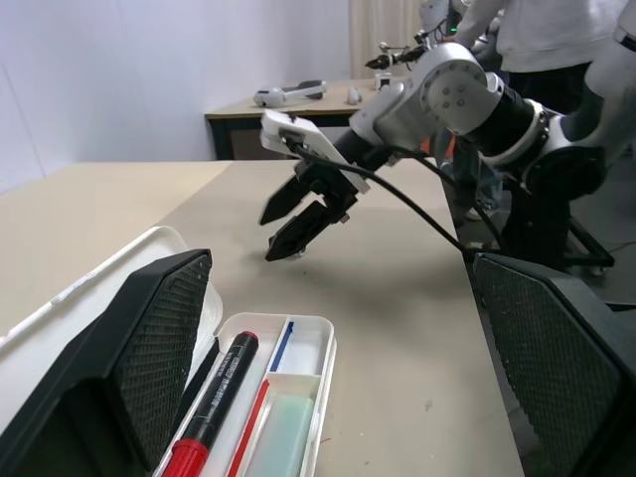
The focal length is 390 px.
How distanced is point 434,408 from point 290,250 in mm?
195

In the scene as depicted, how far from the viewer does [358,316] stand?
313mm

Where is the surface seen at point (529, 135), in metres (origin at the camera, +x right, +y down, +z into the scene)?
(0.180, -0.089, 0.326)

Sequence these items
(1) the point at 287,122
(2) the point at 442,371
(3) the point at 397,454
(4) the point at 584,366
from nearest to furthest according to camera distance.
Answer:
(4) the point at 584,366 → (3) the point at 397,454 → (2) the point at 442,371 → (1) the point at 287,122

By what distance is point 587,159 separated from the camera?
318 millimetres

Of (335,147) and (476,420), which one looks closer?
(476,420)

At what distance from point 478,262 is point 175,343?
0.254ft

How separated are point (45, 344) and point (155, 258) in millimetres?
94

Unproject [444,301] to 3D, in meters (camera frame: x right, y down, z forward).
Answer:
(0.107, 0.051, 0.324)

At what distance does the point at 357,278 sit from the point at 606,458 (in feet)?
0.991

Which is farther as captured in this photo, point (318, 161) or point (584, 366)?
point (318, 161)

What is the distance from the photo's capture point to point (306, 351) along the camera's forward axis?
0.278 metres

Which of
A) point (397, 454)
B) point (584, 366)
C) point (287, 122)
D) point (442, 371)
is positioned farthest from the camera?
point (287, 122)

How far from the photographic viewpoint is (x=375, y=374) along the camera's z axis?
0.849ft

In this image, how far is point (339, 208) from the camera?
35.8 centimetres

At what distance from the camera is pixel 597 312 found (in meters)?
0.066

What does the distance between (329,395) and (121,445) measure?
0.198m

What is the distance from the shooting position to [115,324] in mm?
63

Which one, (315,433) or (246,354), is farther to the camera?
(246,354)

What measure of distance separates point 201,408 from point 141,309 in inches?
7.42

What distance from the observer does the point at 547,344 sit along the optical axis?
0.072 metres

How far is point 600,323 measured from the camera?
0.207ft

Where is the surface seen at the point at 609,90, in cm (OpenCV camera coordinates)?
(22.2, -11.3, 28.9)
